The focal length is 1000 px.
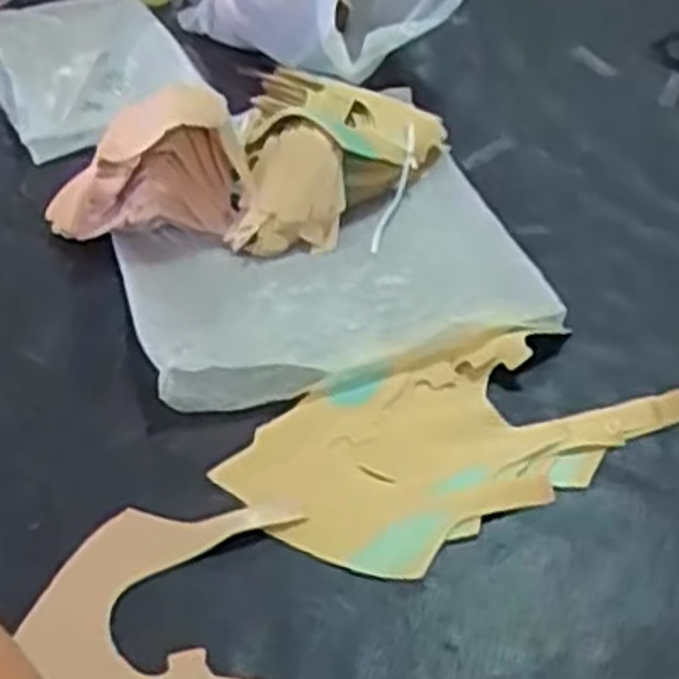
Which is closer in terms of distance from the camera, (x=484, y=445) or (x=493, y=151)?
(x=484, y=445)

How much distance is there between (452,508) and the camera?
1.948ft

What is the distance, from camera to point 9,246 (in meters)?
0.818

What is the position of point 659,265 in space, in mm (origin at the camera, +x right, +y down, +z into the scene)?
(250, -58, 787)

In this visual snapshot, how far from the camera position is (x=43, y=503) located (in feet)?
1.983

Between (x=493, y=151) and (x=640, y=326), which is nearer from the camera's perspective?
(x=640, y=326)

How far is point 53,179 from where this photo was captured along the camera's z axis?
0.874 metres

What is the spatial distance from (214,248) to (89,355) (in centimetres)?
13.8

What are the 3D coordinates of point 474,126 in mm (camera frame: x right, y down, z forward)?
(125, -198, 927)

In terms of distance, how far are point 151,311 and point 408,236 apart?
216 mm

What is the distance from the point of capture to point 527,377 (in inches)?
26.82

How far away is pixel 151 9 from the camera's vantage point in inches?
44.80

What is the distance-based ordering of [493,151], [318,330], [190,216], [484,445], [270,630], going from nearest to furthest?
[270,630] < [484,445] < [318,330] < [190,216] < [493,151]

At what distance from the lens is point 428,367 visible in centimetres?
67.6

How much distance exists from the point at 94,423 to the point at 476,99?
526 millimetres

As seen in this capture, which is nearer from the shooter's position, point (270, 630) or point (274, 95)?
point (270, 630)

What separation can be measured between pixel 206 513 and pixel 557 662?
0.712ft

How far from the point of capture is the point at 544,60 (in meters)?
1.012

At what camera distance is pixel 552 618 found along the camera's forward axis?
0.542m

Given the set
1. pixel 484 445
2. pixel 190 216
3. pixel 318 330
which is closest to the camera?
pixel 484 445

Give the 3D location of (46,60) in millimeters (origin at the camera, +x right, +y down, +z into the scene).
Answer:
(-302, -288, 1019)

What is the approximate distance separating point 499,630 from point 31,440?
1.027 feet

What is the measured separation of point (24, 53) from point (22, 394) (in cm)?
50.7
